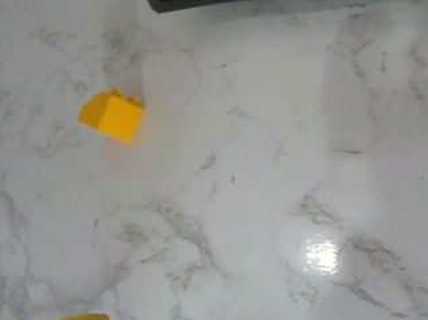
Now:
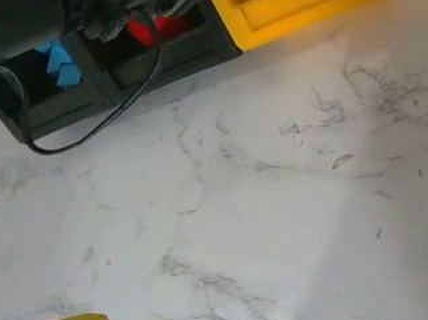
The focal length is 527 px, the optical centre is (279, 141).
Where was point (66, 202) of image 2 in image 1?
[192, 92]
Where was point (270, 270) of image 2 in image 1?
out of view
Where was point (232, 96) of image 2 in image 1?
out of view
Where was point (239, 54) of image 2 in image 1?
out of view
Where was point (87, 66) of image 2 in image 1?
out of view
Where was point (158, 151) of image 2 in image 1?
[321, 63]
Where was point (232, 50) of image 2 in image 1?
out of view
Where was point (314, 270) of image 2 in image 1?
out of view
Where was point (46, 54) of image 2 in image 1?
out of view
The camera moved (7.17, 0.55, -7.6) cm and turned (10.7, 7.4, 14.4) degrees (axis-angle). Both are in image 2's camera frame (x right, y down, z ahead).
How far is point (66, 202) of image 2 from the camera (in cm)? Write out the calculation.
Match in image 1: (192, 92)
Lens distortion: small
Corrected for the turn = (192, 92) rotated by (-10.7, -7.4, -14.4) degrees = (123, 223)
Shift in x = 123 - 66 = 57 px
Pixels from centre = 123 - 279 = -156 px
Depth = (focal length * move right - pixels from centre * move ahead) / shift = (527 * 7.17 - (-156) * (-7.6)) / 57 = (3778.59 - 1185.6) / 57 = 2592.99 / 57 = 45.5 cm
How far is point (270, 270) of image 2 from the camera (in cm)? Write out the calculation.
Match in image 1: out of view, so can't triangulate
Depth by eye ≈ 31.6 cm
